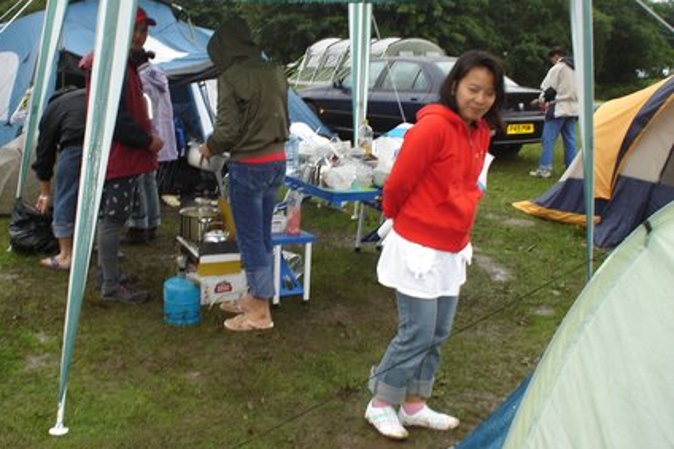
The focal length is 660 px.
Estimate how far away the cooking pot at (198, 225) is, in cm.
432.4
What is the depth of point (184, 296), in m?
3.953
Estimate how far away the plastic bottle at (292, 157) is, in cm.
474.2
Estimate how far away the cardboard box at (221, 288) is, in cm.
417.2
